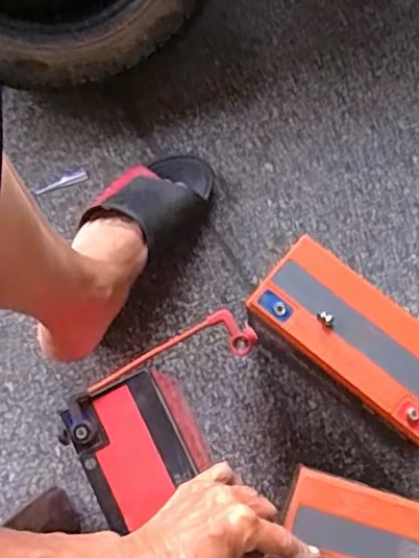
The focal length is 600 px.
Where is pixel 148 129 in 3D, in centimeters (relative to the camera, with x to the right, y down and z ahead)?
(-6.7, -16.8, 70.8)

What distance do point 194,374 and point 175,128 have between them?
0.924 feet

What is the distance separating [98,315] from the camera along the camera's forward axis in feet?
1.826

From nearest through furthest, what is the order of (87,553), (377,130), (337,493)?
1. (87,553)
2. (337,493)
3. (377,130)

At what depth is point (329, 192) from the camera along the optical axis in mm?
679

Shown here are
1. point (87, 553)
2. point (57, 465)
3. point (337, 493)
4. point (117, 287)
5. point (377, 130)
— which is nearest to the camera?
point (87, 553)

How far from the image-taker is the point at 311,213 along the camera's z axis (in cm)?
67.3

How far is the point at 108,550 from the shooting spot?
14.29 inches

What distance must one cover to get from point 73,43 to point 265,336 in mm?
366

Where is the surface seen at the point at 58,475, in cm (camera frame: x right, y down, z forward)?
(-15.5, 20.4, 62.8)

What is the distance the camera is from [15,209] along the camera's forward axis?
13.83 inches

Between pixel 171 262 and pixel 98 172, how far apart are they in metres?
0.143

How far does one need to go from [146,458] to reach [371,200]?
15.32 inches

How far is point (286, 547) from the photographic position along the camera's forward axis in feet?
1.281

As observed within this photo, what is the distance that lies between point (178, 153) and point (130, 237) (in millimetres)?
152

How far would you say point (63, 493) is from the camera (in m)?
0.621

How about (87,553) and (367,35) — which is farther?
(367,35)

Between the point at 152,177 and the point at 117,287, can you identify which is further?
the point at 152,177

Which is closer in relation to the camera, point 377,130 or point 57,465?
point 57,465

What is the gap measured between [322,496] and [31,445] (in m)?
0.335

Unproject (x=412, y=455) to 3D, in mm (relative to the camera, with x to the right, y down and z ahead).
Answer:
(210, 183, 599)

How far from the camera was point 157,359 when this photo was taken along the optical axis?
640 mm

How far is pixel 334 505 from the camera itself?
1.436ft
